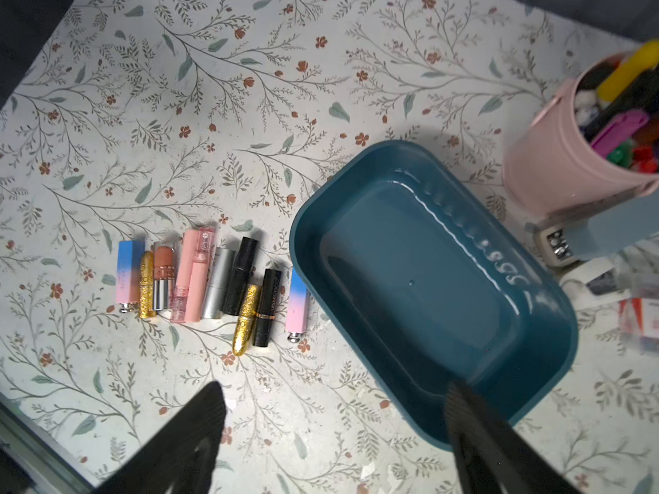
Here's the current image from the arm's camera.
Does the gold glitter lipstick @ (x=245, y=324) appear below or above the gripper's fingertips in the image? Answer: Above
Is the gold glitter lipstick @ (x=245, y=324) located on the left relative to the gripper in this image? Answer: Yes
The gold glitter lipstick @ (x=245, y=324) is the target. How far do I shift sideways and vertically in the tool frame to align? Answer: 10.7 centimetres left, 12.7 centimetres down
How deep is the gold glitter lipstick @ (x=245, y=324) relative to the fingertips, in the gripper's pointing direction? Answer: ~17.2 centimetres
